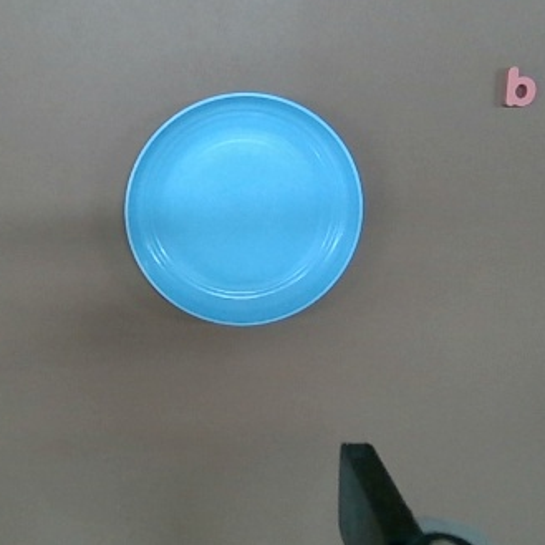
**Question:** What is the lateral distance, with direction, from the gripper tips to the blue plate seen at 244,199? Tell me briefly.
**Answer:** 2.1 in right, approximately.

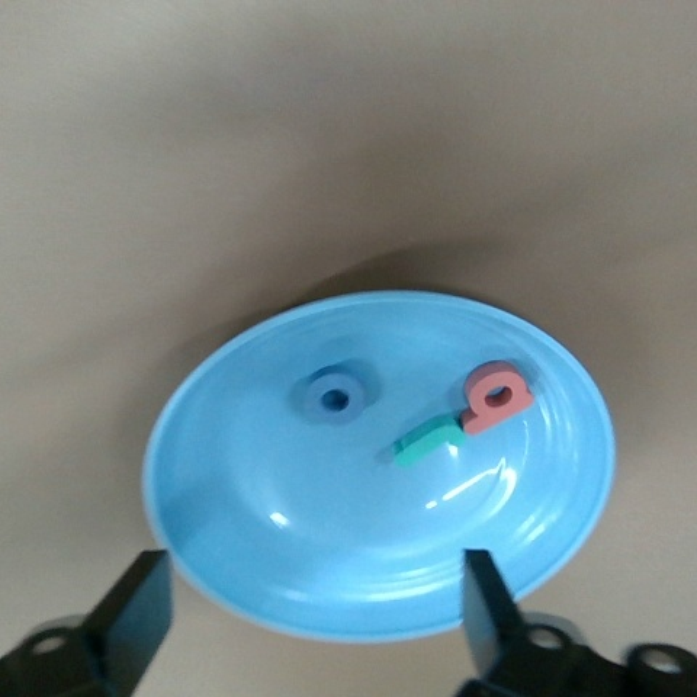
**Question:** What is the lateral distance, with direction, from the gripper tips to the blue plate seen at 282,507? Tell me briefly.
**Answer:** 0.9 in left, approximately.

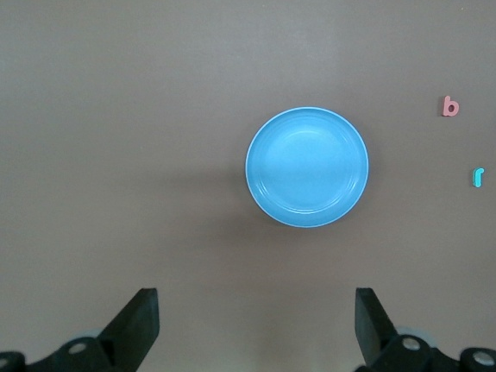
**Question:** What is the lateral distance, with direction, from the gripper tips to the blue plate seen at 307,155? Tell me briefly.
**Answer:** 2.2 in right, approximately.

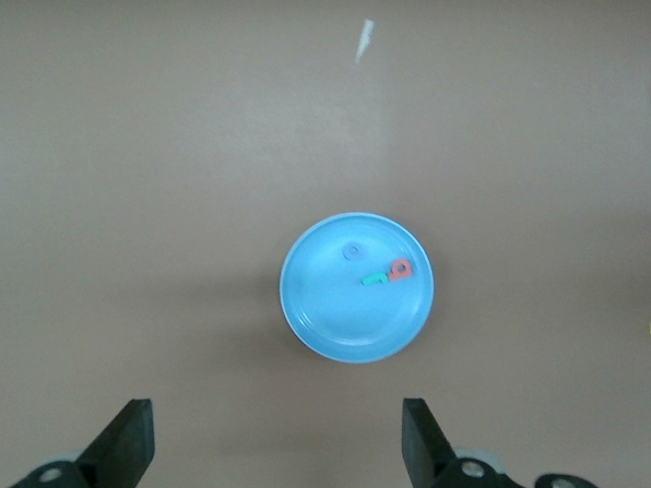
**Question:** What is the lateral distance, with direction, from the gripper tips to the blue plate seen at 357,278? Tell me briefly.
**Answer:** 3.1 in right, approximately.

